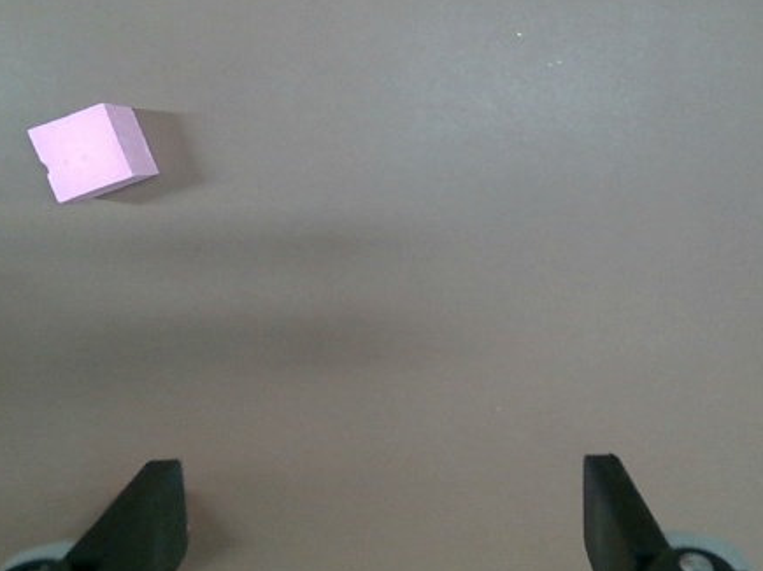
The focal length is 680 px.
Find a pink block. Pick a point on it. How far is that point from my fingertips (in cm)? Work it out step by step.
Where the fingertips would meet: at (385, 465), depth ≈ 16.4 cm
Pink block: at (93, 153), depth ≈ 51.1 cm
Forward = object depth - fingertip depth = 51.1 - 16.4 = 34.7 cm
Right of the fingertips ≈ -24.4 cm
Down from the fingertips ≈ -10.9 cm
Straight-line distance = √(forward² + right² + down²) = √(34.7² + (-24.4)² + (-10.9)²) = 43.8 cm
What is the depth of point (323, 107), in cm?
57.1
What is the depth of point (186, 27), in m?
0.560
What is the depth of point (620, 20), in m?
0.571
